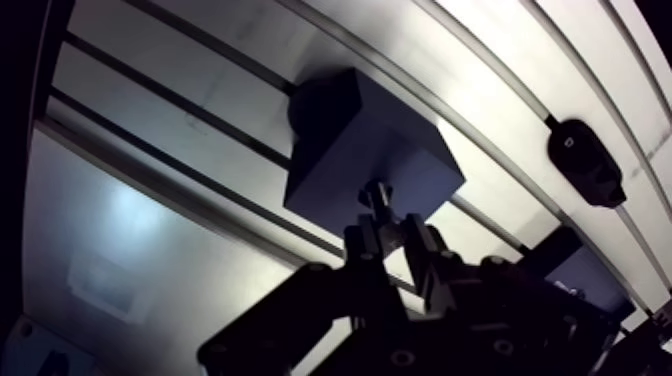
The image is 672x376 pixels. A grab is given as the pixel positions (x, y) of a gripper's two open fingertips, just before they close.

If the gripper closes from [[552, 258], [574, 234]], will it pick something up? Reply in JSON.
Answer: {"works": false, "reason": "finger_hits_object"}

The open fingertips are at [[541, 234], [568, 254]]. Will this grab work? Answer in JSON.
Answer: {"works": true}

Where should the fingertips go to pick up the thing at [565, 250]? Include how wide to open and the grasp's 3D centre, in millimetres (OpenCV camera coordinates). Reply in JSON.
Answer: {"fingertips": [[591, 272], [610, 250]], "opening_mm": 33, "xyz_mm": [302, 75, 329]}

